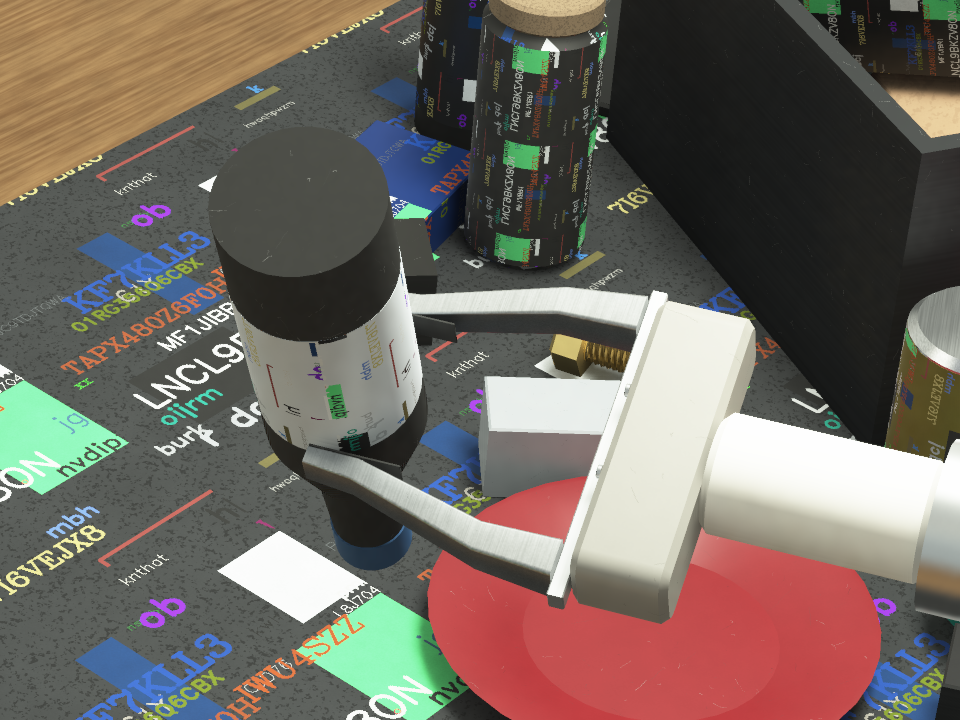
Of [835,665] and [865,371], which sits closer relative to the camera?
[835,665]

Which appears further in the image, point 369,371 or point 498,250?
point 498,250

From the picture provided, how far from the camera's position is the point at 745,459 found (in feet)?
3.86

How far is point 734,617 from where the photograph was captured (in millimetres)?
1535

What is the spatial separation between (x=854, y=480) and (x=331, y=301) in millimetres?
190

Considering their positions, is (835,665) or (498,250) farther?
(498,250)

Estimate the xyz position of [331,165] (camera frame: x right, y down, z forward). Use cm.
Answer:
(-4.9, -6.5, 114.0)

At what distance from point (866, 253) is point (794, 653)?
212 mm

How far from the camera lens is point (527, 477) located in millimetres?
1593

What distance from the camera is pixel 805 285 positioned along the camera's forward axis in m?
1.68

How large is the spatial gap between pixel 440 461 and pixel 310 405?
1.426 feet

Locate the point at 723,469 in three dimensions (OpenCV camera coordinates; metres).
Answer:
(0.083, 0.038, 1.178)

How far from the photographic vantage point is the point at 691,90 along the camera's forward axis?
1762 mm

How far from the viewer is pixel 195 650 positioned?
149.5 cm

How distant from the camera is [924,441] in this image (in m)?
1.55

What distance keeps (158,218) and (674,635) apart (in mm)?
405

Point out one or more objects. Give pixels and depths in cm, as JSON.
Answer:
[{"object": "plate", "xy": [684, 667], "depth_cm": 150.4}]

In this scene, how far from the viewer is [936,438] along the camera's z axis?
1.55m
